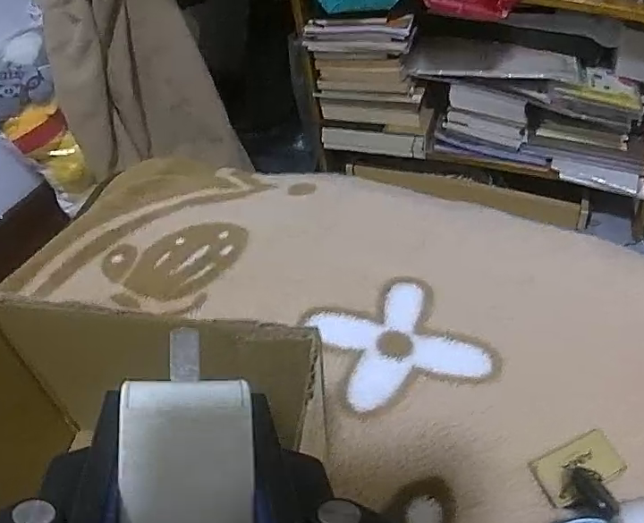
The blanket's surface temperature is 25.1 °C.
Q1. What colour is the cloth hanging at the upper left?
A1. Beige-brown

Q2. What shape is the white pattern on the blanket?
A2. A four-petal flower

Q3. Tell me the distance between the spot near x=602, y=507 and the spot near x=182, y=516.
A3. 20.4cm

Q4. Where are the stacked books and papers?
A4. On the shelves

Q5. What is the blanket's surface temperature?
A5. The blanket's surface temperature is 25.1 °C.

